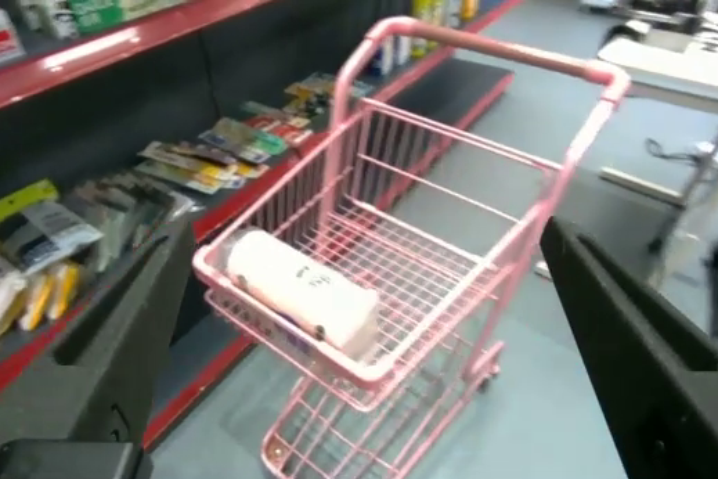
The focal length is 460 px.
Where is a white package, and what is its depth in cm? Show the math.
Location: (303, 288)
Endpoints: (229, 246), (374, 330)
Size in the image = √((374 - 229)² + (330 - 246)²) = 168 px
Physical size ≈ 21.4 cm
Distance = focal length · physical size / size in the image = 460 · 21.4 / 168 = 58.6 cm
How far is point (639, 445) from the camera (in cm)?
8.4
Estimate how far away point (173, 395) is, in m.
1.133
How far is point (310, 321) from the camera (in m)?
0.530
